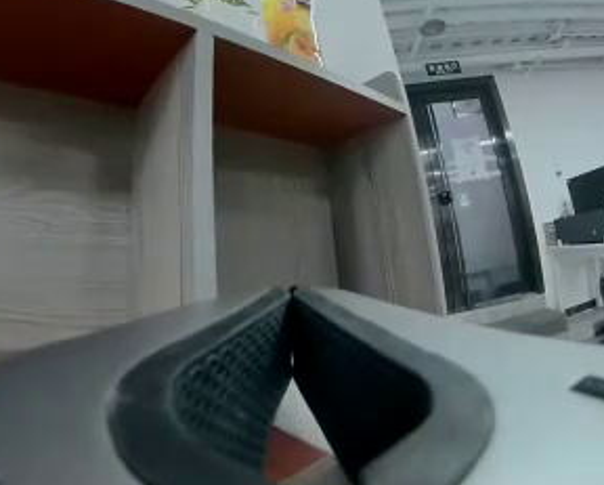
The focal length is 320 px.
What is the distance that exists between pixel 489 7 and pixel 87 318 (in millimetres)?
3182

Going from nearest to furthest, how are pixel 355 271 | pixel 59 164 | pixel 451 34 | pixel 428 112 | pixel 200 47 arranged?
pixel 200 47, pixel 59 164, pixel 355 271, pixel 451 34, pixel 428 112

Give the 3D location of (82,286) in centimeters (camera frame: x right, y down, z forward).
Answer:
(-17.1, 4.5, 23.0)

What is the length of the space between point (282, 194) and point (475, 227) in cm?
328.0

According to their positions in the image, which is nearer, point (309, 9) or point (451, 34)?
point (309, 9)

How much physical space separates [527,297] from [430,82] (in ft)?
8.314

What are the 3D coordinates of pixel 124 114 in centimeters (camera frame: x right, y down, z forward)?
(-16.1, -10.6, 24.3)

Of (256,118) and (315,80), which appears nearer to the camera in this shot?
(315,80)

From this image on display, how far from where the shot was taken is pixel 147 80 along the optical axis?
205mm

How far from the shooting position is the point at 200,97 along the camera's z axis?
157 millimetres

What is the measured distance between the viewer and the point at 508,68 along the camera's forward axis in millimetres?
2939

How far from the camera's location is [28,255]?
200mm

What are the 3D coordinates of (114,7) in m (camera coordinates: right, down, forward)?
(-0.105, -0.121, 0.123)

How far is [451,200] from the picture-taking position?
3.142 metres

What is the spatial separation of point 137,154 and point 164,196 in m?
0.087

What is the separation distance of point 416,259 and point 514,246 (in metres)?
3.442

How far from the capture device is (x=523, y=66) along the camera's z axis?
2905 millimetres

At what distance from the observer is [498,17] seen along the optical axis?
6.711 ft

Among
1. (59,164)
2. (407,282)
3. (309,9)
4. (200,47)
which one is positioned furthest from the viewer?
(407,282)

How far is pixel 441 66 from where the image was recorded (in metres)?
2.479

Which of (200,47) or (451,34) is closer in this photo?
(200,47)

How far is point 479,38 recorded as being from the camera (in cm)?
256.6

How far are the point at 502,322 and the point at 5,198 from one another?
11.777 feet
